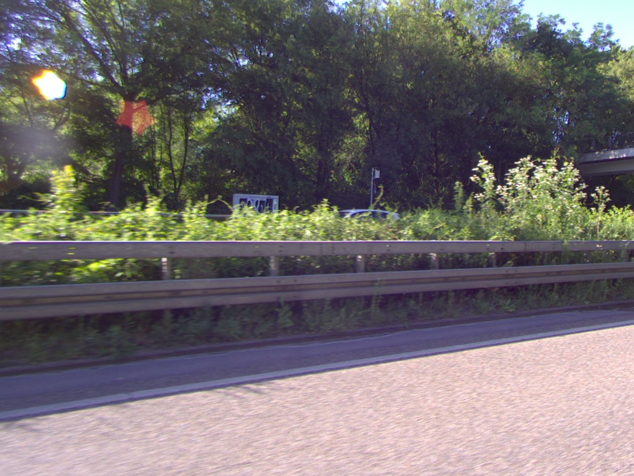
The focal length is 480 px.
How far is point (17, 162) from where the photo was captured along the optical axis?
26.0 m

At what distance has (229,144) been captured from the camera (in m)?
23.5

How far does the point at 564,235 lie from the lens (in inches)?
363

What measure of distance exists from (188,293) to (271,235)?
5.68ft

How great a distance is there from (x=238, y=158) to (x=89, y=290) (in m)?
18.3

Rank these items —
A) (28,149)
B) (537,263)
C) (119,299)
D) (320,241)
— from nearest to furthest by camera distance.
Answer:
(119,299) → (320,241) → (537,263) → (28,149)

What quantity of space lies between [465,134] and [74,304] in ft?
86.5

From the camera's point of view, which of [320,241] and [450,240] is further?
[450,240]

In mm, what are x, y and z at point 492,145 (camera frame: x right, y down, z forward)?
(11721, -5938, 31231)

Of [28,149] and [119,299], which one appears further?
[28,149]

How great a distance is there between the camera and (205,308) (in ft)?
21.2

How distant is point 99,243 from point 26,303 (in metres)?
0.85

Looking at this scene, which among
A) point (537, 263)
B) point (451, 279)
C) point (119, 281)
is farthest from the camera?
point (537, 263)

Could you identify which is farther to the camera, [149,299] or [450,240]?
[450,240]

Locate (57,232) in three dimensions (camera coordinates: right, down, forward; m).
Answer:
(-3.15, -0.07, 6.22)

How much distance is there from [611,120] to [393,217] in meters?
40.3

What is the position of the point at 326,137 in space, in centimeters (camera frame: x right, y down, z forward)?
(57, -519, 2602)

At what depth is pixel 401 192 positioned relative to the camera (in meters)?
31.3

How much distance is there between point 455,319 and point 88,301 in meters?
4.78

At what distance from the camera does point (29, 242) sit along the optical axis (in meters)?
5.19

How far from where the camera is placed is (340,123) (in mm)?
26705

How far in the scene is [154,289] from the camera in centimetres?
556

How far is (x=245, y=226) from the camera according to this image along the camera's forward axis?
290 inches
